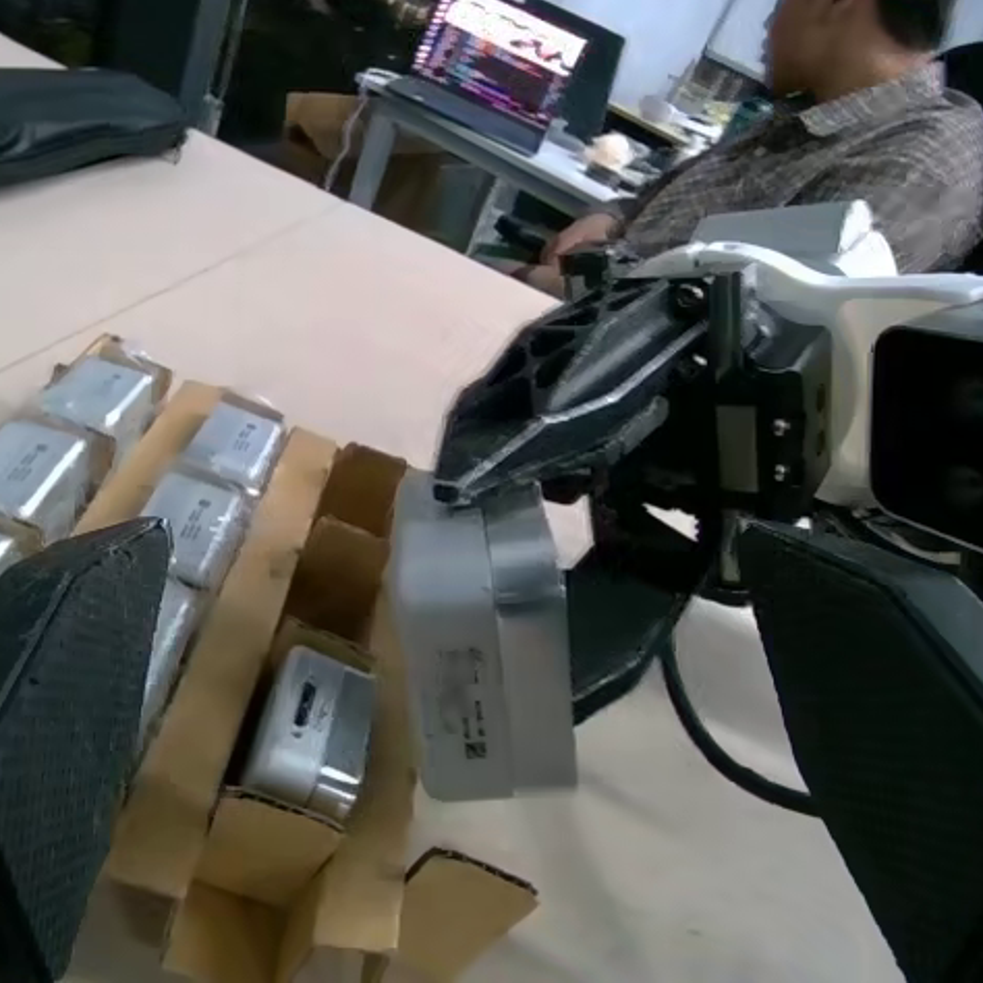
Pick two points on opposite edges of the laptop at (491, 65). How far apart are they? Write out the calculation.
Actual size ≈ 28.6 cm
Endpoints: (423, 35), (561, 97)
Size in the image = √((561 - 423)² + (97 - 35)²) = 151 px
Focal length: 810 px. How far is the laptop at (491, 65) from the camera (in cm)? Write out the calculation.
Depth = focal length · actual size / size in the image = 810 · 28.6 / 151 = 153.4 cm
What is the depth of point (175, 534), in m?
0.208
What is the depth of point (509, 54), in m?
1.491
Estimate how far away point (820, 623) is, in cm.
8.2
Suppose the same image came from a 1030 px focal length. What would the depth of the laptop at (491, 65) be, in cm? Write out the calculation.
Depth = focal length · actual size / size in the image = 1030 · 28.6 / 151 = 195.1 cm
